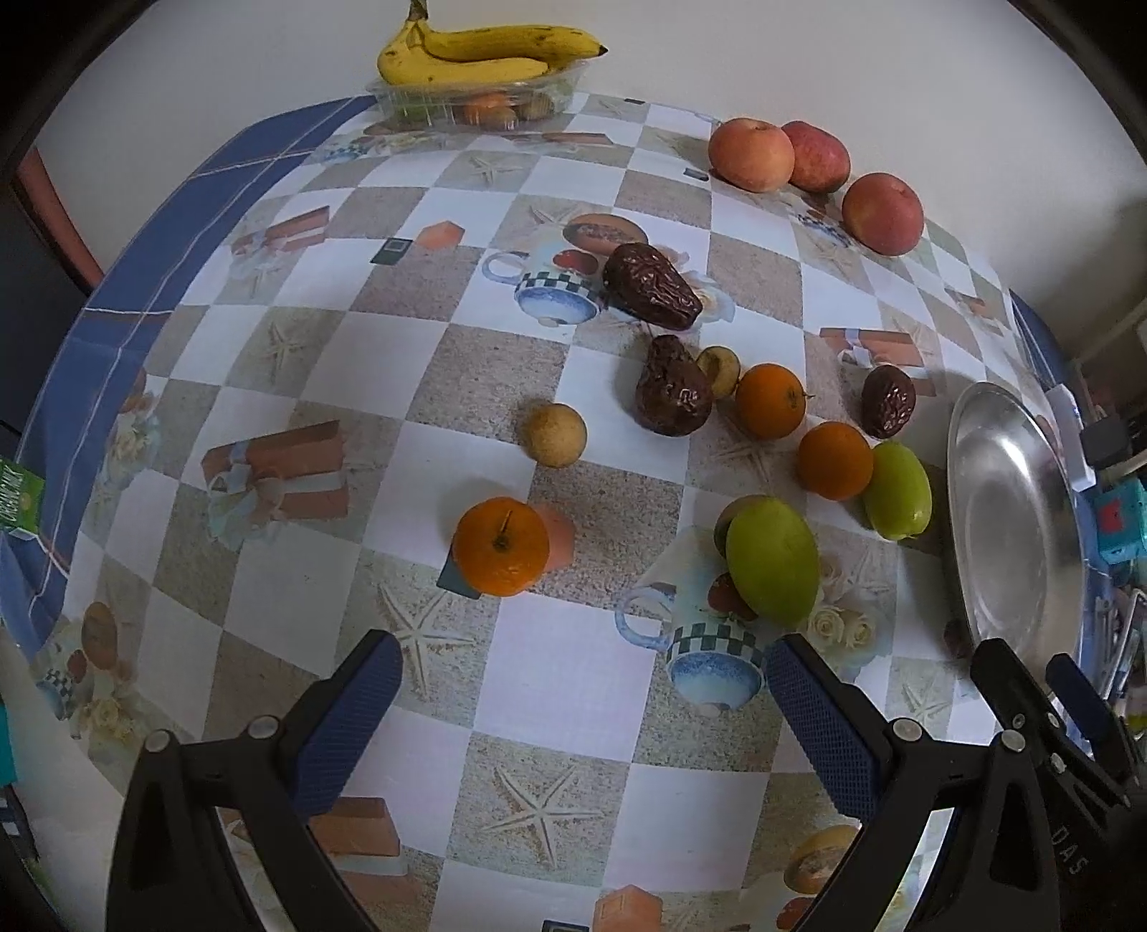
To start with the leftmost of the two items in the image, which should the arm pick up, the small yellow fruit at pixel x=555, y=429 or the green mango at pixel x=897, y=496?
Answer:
The small yellow fruit
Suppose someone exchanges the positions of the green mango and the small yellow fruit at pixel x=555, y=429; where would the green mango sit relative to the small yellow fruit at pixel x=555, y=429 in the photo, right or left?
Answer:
Left
